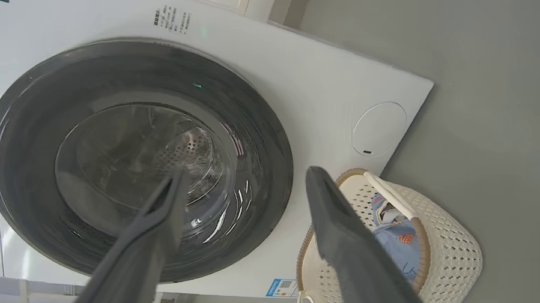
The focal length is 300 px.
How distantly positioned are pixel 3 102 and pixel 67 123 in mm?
79

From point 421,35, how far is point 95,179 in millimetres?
671

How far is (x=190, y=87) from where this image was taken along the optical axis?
37.8 centimetres

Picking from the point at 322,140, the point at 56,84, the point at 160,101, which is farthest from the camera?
the point at 322,140

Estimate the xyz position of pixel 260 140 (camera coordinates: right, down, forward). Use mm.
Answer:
(-15, -16, 443)

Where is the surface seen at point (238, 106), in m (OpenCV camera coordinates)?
(-0.045, -0.062, 0.406)

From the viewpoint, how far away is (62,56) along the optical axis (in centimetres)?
31.2

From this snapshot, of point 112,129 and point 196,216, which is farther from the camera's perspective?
point 196,216

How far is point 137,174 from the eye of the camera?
20.66 inches

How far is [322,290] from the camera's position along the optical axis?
0.59 metres

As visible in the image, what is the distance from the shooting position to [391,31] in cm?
67.8

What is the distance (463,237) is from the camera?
0.43 meters

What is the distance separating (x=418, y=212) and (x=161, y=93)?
1.207 ft

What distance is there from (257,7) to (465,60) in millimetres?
890

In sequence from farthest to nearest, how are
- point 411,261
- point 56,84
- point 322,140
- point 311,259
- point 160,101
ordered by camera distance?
point 311,259 > point 322,140 > point 411,261 > point 160,101 > point 56,84

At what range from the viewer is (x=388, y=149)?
57.6 cm

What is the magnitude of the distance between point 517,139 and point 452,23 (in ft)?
0.79

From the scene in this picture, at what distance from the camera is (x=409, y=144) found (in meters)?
0.58

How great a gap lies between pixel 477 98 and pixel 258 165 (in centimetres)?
35.3

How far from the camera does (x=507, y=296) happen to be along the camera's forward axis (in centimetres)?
40.4

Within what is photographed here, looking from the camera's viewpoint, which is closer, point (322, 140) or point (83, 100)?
point (83, 100)

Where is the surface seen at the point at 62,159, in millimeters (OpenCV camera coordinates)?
(-323, 15, 430)

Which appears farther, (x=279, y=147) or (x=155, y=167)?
(x=155, y=167)
